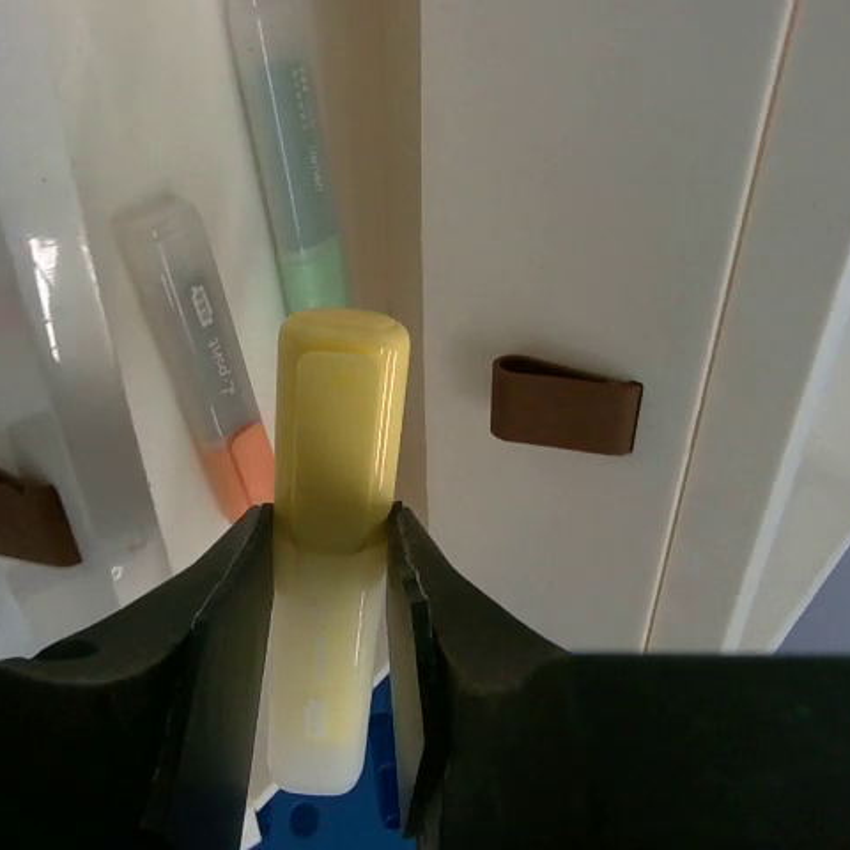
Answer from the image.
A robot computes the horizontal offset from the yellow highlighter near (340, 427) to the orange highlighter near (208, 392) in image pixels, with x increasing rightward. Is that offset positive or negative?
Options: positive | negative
negative

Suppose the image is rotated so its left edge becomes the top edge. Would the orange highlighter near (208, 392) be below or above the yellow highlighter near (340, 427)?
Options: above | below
above

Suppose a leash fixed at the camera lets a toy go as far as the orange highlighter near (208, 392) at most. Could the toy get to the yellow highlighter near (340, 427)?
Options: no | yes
yes

